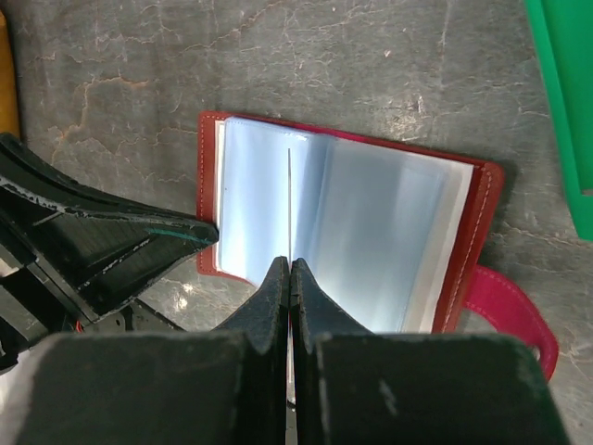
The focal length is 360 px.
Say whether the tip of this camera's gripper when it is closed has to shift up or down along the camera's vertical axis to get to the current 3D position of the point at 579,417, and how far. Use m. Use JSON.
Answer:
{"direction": "down", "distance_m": 0.064}

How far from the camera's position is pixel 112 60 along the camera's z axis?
0.263m

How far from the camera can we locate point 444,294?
159 mm

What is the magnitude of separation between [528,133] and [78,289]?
0.738 ft

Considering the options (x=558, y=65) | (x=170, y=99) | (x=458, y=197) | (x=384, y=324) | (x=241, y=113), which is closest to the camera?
(x=558, y=65)

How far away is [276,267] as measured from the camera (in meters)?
0.133

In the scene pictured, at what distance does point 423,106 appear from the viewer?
155mm

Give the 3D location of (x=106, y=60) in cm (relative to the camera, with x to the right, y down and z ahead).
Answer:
(-14.0, -12.1, 26.7)

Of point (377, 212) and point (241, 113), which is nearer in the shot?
point (377, 212)

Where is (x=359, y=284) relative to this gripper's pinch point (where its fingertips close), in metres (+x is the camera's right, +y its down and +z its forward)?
(0.035, 0.012, 0.031)

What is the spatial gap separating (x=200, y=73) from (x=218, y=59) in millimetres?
17

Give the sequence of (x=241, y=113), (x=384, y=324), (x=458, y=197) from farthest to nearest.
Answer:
(x=241, y=113)
(x=384, y=324)
(x=458, y=197)

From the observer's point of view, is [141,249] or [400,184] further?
[141,249]

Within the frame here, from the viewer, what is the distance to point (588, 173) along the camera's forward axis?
10.4cm

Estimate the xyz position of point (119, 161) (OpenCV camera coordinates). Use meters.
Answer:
(-0.139, -0.049, 0.287)

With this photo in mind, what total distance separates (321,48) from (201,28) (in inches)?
3.26

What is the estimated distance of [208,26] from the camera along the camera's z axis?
208mm

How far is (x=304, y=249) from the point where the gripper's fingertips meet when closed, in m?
0.042

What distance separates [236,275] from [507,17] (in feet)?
0.617

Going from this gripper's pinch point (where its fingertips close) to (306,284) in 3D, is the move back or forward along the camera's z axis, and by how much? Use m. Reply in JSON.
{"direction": "back", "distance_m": 0.036}

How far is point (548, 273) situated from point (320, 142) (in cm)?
11.1

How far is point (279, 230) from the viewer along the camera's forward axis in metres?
0.195

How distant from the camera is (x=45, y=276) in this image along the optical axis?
185 millimetres

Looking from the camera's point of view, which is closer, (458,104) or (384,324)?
(458,104)

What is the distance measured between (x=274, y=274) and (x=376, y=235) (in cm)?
6.6

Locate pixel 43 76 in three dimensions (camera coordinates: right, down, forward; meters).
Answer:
(-0.226, -0.132, 0.322)

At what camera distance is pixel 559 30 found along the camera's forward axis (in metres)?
0.100
